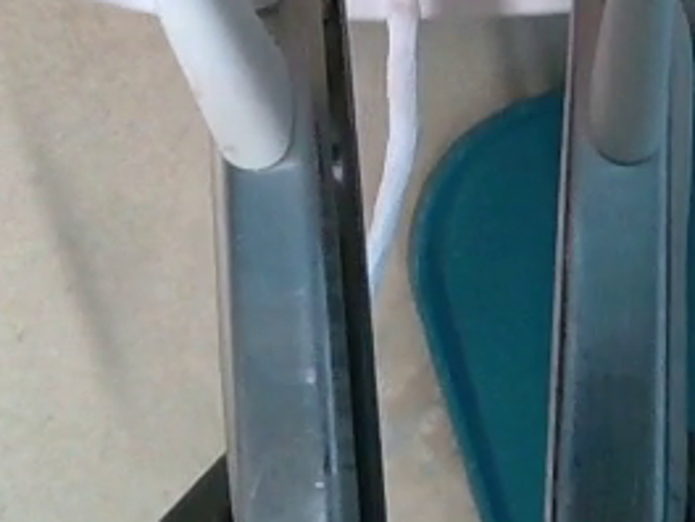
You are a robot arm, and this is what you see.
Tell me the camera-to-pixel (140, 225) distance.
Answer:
Its depth is about 21.9 cm.
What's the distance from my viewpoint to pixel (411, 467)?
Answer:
24.3 cm or so.
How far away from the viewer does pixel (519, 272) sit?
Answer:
Depth: 24.0 cm.
